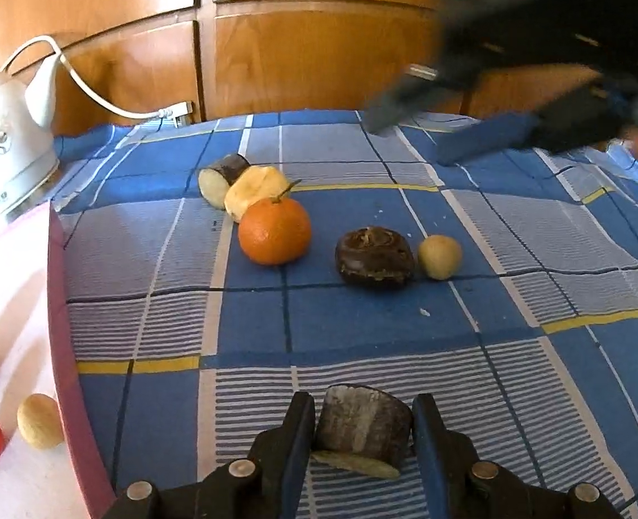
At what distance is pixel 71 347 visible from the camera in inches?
5.71

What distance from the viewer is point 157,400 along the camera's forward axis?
0.130 meters

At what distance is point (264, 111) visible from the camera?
1.508ft

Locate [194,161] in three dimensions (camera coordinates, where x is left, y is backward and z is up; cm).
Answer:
(12.2, -31.5, 9.8)

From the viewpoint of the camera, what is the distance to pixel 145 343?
0.154m

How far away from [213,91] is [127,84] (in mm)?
130

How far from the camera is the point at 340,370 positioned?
0.146 m

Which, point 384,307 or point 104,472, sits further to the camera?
point 384,307

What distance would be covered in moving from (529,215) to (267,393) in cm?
26.0

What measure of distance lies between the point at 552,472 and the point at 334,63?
1.623 feet

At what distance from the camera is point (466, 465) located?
0.068m

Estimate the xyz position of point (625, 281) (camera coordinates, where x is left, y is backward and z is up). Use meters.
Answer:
(-0.247, -0.199, -0.007)

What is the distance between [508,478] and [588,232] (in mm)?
296

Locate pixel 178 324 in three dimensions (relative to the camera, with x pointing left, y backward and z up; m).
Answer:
(0.072, -0.163, -0.031)

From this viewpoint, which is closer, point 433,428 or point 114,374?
point 433,428

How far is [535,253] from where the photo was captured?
0.220 m

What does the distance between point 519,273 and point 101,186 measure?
36.1cm

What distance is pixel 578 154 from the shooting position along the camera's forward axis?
0.436m

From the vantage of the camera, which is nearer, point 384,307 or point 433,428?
point 433,428

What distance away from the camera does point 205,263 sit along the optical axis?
7.89 inches

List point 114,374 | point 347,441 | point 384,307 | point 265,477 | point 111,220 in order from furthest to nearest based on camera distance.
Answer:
point 111,220
point 384,307
point 114,374
point 347,441
point 265,477

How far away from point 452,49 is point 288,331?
5.43 inches

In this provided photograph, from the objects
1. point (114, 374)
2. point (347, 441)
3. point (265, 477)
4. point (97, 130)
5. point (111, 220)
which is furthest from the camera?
point (97, 130)
